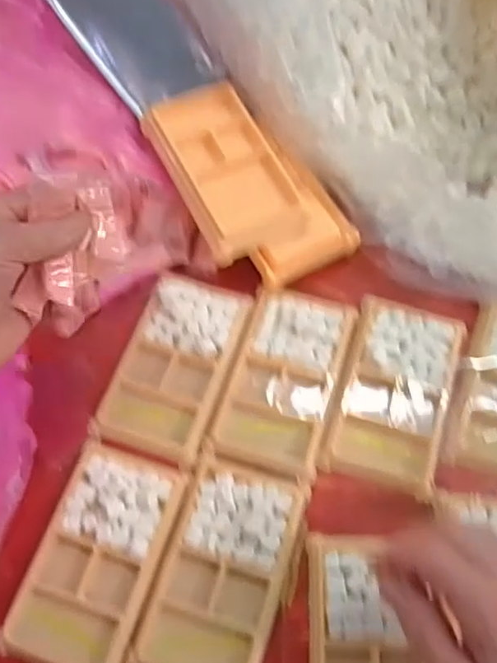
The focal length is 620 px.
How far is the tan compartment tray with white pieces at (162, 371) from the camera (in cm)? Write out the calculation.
Opposite edges: (203, 283), (140, 452)
Real size: about 13.2 cm
Size in pixels = sqrt((203 - 140)^2 + (452 - 283)^2) = 180 px
Depth = focal length * real size / size in pixels = 620 * 13.2 / 180 = 45.5 cm
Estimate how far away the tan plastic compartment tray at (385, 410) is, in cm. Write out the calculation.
Opposite edges: (419, 309), (374, 482)
Real size: about 12.9 cm
Size in pixels = sqrt((419 - 374)^2 + (482 - 309)^2) = 179 px
Depth = focal length * real size / size in pixels = 620 * 12.9 / 179 = 44.7 cm
